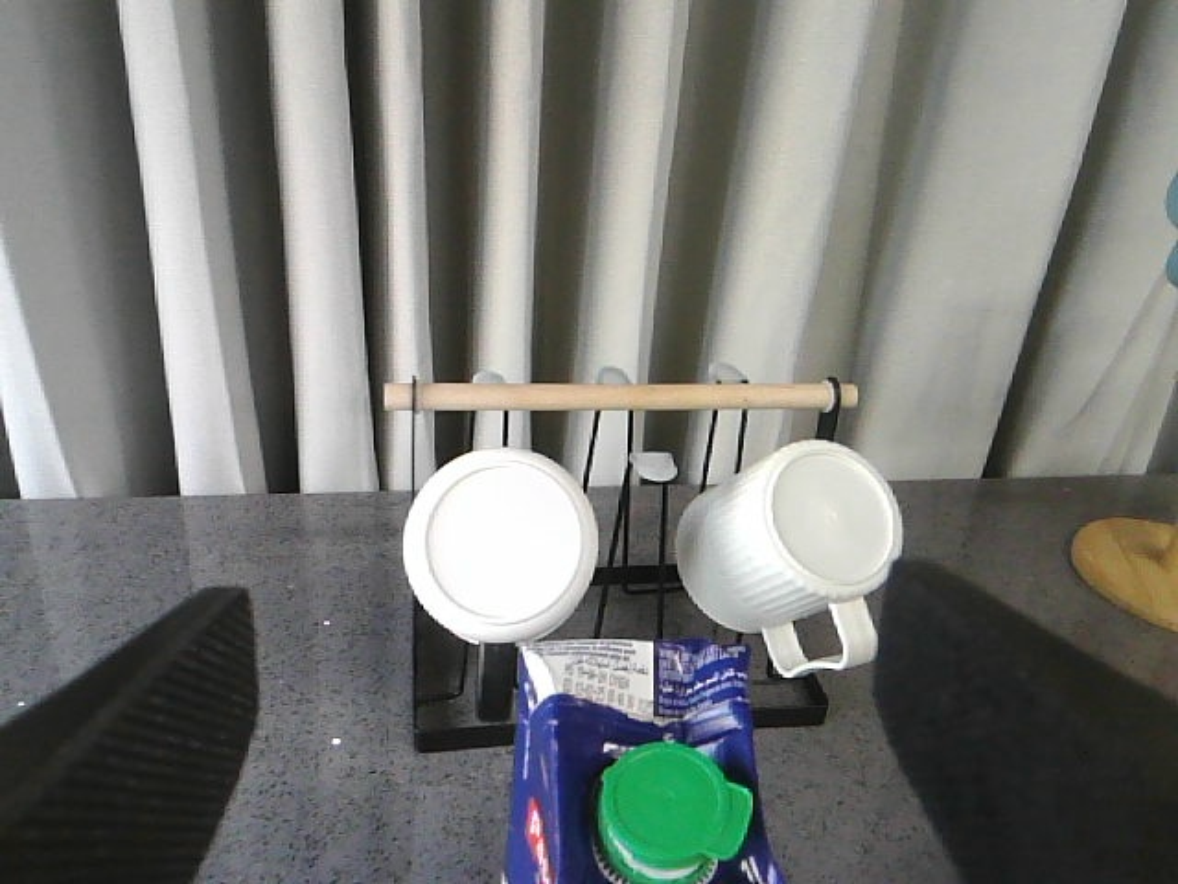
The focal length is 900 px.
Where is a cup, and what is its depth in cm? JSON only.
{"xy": [783, 544], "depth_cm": 40.7}
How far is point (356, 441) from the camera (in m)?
0.65
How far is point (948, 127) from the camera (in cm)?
63.0
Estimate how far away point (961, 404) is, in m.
0.72
